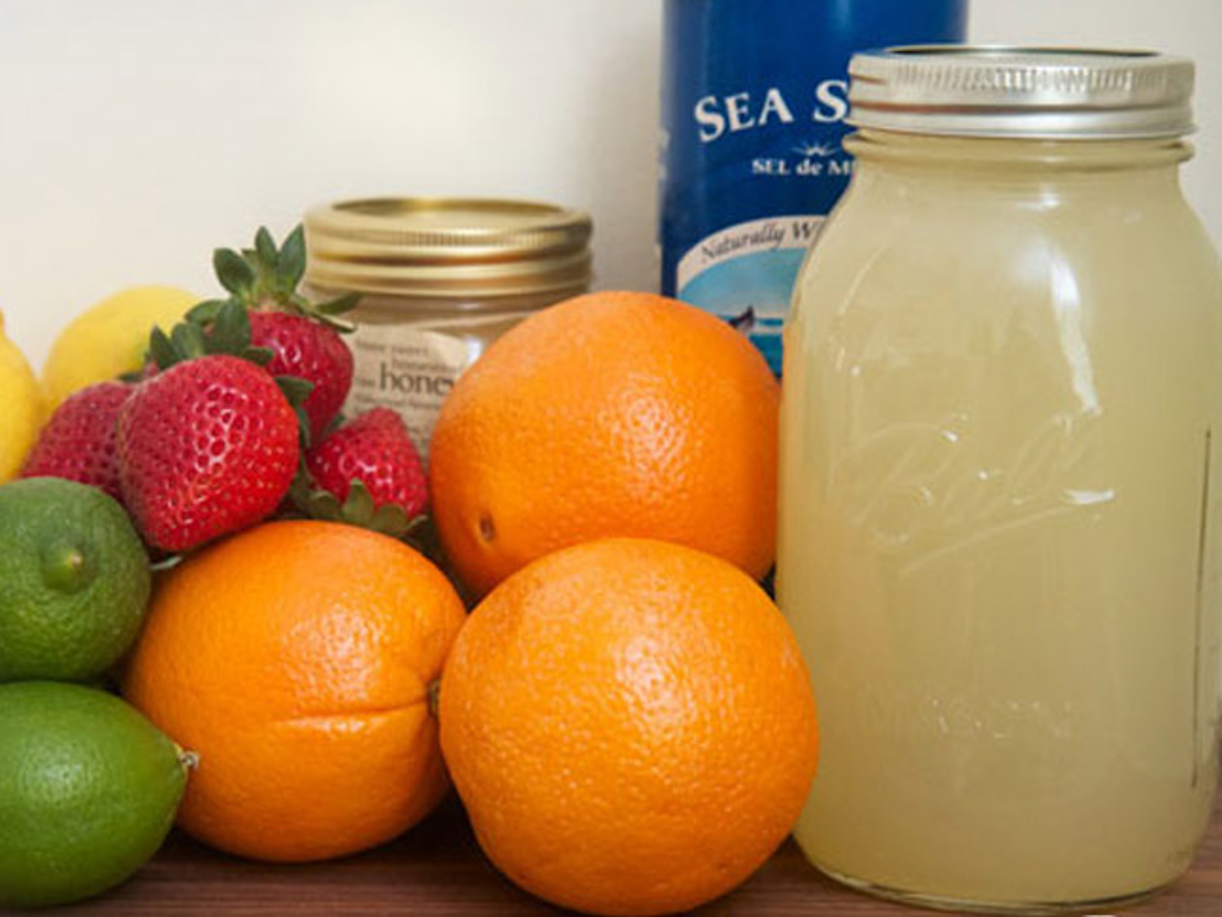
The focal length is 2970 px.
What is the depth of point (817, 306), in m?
0.693
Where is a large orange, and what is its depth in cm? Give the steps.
Location: (608, 436)
Endpoints: (430, 466), (774, 410)
Apparent size = sqrt((774 - 430)**2 + (466 - 410)**2) = 349 px
Actual size ~ 8.6 cm
Depth = focal length * actual size / apparent size = 2970 * 8.6 / 349 = 73.2 cm
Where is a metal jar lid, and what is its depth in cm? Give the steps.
Location: (1023, 91)
Endpoints: (849, 91), (1188, 95)
Apparent size = sqrt((1188 - 849)**2 + (95 - 91)**2) = 339 px
Actual size ~ 7.5 cm
Depth = focal length * actual size / apparent size = 2970 * 7.5 / 339 = 65.7 cm
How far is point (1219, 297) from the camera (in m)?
0.682
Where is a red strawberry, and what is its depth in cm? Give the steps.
Location: (289, 319)
Endpoints: (244, 250), (342, 404)
Apparent size = sqrt((342 - 244)**2 + (404 - 250)**2) = 183 px
Actual size ~ 4.7 cm
Depth = focal length * actual size / apparent size = 2970 * 4.7 / 183 = 76.3 cm
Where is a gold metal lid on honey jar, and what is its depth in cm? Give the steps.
Location: (449, 248)
Endpoints: (306, 244), (589, 251)
Apparent size = sqrt((589 - 306)**2 + (251 - 244)**2) = 283 px
Actual size ~ 7.7 cm
Depth = focal length * actual size / apparent size = 2970 * 7.7 / 283 = 80.8 cm
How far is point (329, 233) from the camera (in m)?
0.819
